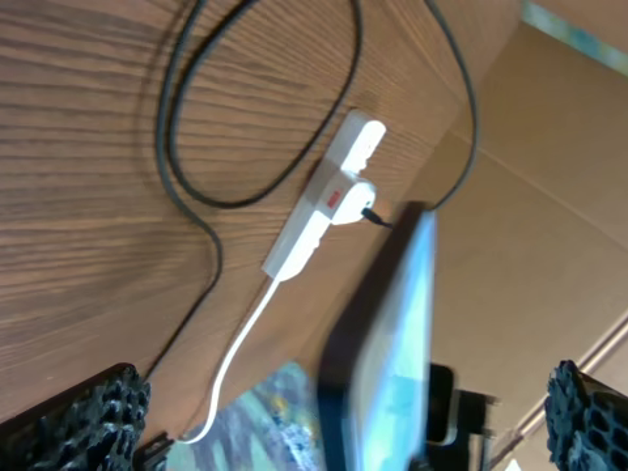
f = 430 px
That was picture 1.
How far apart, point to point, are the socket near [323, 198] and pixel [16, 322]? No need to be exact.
26 cm.

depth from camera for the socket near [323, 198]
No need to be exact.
42 cm.

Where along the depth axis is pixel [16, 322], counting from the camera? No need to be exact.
26 cm.

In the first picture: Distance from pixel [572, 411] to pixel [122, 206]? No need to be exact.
25 cm.

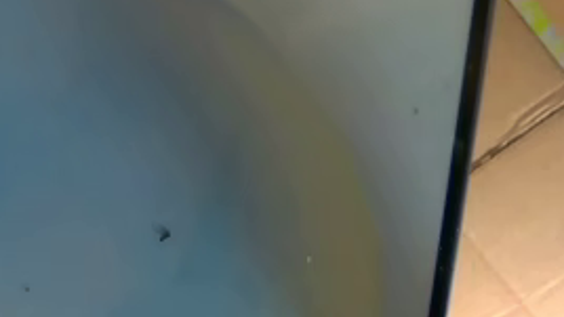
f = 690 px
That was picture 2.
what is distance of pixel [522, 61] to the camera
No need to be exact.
90 cm.

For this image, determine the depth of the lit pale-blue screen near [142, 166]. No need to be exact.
8 cm.

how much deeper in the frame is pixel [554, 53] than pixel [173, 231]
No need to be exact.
82 cm.

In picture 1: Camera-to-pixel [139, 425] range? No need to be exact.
10 cm.

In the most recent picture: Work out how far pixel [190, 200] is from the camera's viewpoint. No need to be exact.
8 cm.

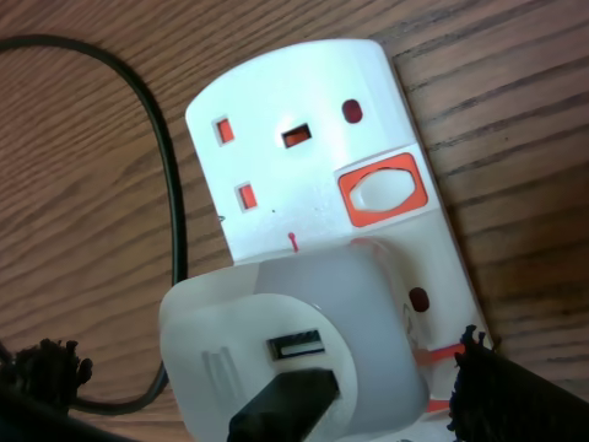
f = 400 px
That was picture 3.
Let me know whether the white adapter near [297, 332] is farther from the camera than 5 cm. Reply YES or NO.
YES.

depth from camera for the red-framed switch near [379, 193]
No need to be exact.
11 cm.

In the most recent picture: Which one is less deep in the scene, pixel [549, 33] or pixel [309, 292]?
Pixel [309, 292].

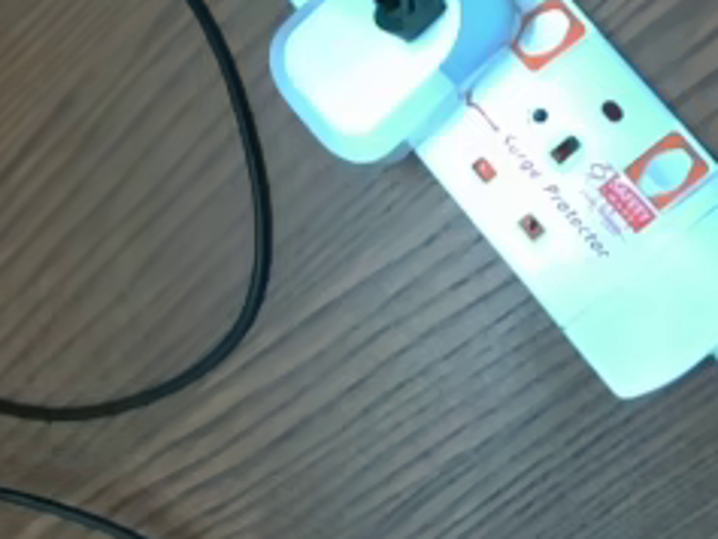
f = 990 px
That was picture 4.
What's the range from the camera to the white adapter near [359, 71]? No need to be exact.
27 cm.

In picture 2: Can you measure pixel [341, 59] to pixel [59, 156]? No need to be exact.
3 cm.

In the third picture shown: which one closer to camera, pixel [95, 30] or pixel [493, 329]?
Pixel [493, 329].

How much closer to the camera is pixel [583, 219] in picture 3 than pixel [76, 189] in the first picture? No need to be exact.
12 cm.

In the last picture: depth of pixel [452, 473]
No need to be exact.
33 cm.

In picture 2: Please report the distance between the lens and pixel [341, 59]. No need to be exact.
7 cm.

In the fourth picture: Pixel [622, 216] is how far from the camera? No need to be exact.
29 cm.

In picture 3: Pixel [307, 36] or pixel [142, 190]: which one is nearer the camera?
Pixel [307, 36].

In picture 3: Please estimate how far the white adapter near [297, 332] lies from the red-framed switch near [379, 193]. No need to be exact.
5 cm.

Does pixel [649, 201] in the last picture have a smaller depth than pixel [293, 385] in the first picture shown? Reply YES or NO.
YES.

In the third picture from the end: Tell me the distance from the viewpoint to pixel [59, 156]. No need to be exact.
7 cm.

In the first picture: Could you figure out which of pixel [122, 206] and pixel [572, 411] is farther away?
Pixel [122, 206].

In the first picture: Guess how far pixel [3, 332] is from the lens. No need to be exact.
26 cm.

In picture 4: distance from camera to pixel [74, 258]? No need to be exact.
37 cm.

